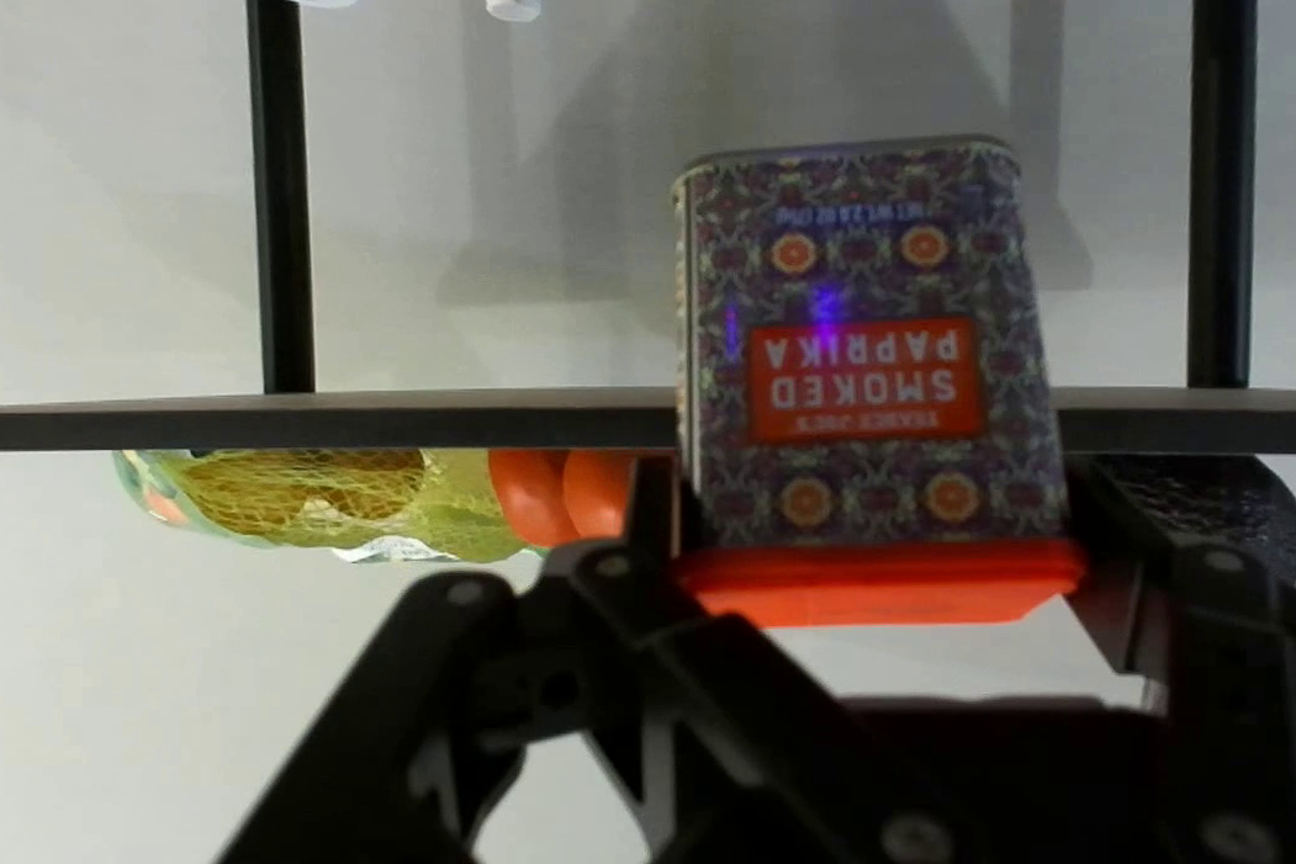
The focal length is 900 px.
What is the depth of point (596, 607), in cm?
11.3
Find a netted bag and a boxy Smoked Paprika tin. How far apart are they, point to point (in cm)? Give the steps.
Netted bag: pixel (296, 498), depth ≈ 39.2 cm
Boxy Smoked Paprika tin: pixel (867, 422), depth ≈ 14.2 cm
Difference in the image plane ≈ 20.4 cm
Depth difference = 39.2 - 14.2 = 25.0 cm
Distance = √(difference in the image plane² + depth difference²) = √(20.4² + 25.0²) = 32.3 cm
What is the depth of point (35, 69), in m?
0.685
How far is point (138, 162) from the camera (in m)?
0.688
